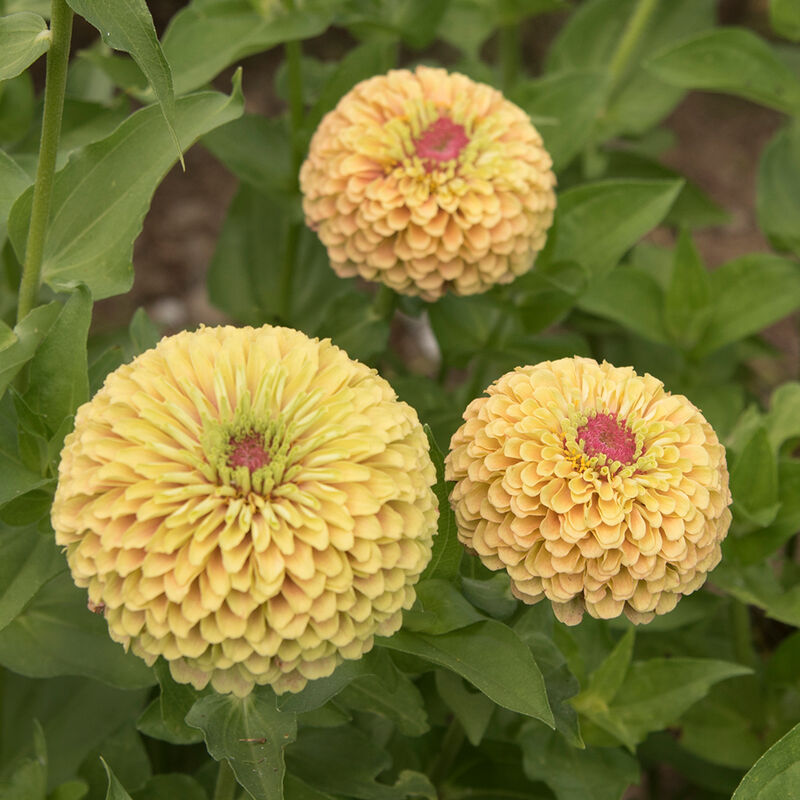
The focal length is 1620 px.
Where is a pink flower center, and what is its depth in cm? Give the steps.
Pixel: (608, 438)
Edge pixels: (581, 425), (635, 452)
Size in pixels = √((635 - 581)² + (452 - 425)²) = 60 px
Actual size ≈ 1.4 cm
Distance from the camera = focal length × actual size / size in pixels = 1620 × 1.4 / 60 = 37.8 cm
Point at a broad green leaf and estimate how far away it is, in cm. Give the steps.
Pixel: (115, 194)
Edge pixels: (43, 276), (237, 76)
Size in pixels = √((237 - 43)² + (276 - 76)²) = 279 px
Actual size ≈ 7.4 cm
Distance from the camera = focal length × actual size / size in pixels = 1620 × 7.4 / 279 = 43.0 cm
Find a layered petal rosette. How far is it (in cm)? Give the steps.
Pixel: (247, 506)
Edge pixels: (61, 473), (430, 539)
Size in pixels = √((430 - 61)² + (539 - 473)²) = 375 px
Actual size ≈ 7.9 cm
Distance from the camera = focal length × actual size / size in pixels = 1620 × 7.9 / 375 = 34.1 cm
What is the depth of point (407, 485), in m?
0.343
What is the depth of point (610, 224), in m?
0.511
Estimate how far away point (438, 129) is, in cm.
45.2
